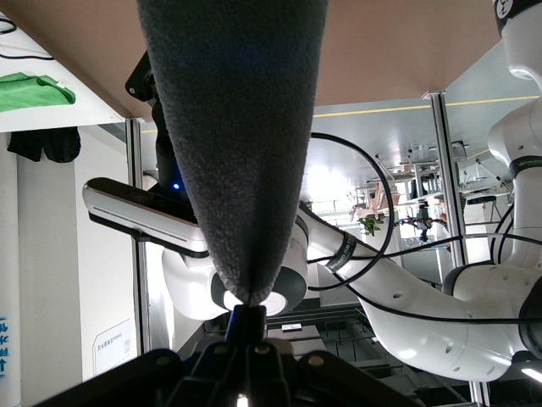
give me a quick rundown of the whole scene A dark grey fuzzy cloth is pinched in the black gripper and fills much of the view, with white robot arms and black cables behind it. The view looks upside down, with a brown surface along the top edge and green and black items at the left. A cluttered indoor workspace with metal posts and bright lights is visible in the background.
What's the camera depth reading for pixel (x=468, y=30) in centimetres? 84.3
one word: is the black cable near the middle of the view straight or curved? Curved
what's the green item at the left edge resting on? The green item is on a white surface.
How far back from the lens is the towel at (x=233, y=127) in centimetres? 12.7
